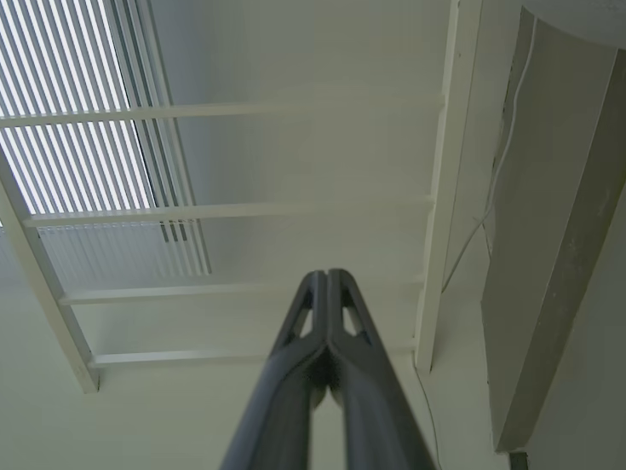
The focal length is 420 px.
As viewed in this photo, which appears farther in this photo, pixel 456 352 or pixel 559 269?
pixel 456 352

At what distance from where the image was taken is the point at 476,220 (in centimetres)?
102.7

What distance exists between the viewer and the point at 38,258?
83.8cm

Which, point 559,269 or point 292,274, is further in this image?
point 292,274

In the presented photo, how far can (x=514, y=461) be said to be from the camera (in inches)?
37.86

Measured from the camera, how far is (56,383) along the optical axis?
1.008 meters

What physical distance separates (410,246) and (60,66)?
0.820 meters

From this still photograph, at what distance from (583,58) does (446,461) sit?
2.854ft

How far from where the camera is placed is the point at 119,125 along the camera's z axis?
0.772m

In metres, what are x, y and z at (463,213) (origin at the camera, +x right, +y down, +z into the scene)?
(0.369, -0.051, 1.017)

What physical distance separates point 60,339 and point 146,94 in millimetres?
591

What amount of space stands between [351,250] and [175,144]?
1.597 ft

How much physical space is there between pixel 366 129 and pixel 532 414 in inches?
28.49

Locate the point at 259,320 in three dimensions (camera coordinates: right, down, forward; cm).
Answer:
(-13.3, 21.5, 104.1)

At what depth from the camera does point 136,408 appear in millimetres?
990

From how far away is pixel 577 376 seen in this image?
0.760 metres

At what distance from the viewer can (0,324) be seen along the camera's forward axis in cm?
105.0

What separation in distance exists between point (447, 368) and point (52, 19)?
108.1cm

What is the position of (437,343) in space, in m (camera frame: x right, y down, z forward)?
(0.311, 0.271, 1.030)

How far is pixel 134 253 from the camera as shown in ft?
3.161

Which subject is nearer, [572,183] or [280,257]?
[572,183]
